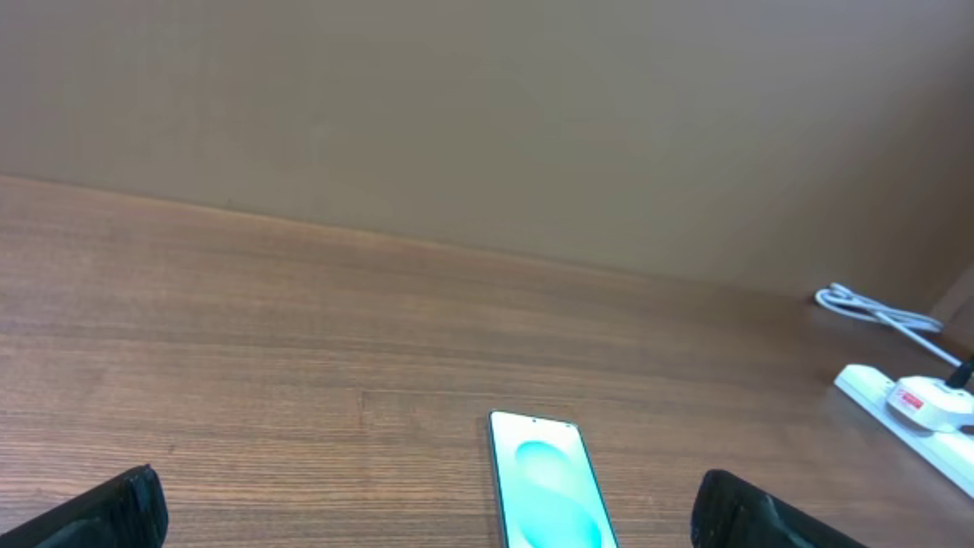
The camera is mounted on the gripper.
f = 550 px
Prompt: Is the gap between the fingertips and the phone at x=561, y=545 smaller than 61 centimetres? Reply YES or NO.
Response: YES

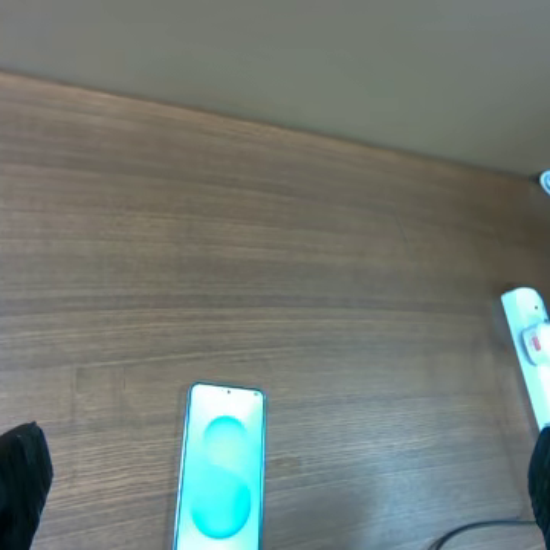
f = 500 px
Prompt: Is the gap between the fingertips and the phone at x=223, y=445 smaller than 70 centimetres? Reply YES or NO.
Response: YES

